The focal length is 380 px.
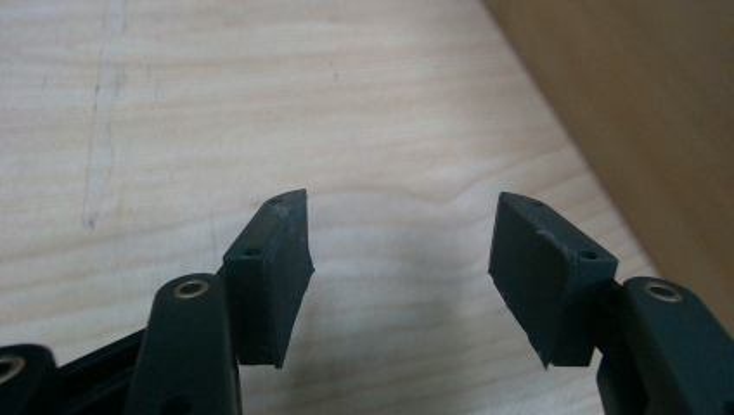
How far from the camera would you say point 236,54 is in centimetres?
16.8

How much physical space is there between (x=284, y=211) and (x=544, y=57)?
133 mm

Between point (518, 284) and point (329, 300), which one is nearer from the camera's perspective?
point (518, 284)

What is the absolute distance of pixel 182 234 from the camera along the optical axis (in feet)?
0.407

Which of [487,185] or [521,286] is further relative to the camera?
[487,185]

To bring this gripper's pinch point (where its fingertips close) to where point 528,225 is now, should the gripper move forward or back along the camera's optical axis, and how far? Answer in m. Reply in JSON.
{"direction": "back", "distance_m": 0.030}

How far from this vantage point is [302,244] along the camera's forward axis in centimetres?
9.4

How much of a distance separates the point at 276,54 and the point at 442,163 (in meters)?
0.091

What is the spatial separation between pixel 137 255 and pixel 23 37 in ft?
0.426

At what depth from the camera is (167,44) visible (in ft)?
0.555

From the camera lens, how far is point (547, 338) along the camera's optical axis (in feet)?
0.250

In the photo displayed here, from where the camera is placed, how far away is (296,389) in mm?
104

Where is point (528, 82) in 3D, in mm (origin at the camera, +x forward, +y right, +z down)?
(168, 73, -57)

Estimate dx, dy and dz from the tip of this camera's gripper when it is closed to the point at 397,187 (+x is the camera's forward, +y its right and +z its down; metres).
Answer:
(0.024, 0.001, -0.015)

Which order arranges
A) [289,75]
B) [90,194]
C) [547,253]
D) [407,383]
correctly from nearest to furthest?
[547,253]
[407,383]
[90,194]
[289,75]

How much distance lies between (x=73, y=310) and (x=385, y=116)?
124 mm

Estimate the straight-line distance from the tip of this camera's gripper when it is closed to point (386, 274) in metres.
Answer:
0.016

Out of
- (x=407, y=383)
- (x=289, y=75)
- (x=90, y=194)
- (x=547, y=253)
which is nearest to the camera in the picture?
(x=547, y=253)

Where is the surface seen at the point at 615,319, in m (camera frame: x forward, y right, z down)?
(0.066, 0.044, 0.020)

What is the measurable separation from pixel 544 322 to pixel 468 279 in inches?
1.75

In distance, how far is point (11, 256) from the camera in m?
0.117

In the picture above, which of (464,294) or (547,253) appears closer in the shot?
(547,253)

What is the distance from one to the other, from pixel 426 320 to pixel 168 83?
14.0cm

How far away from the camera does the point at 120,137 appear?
14.3cm

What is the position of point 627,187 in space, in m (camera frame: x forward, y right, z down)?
(0.130, 0.091, -0.007)

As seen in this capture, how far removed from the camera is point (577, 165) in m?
0.146

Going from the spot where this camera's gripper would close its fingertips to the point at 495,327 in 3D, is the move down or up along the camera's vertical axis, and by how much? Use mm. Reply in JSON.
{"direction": "down", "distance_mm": 29}
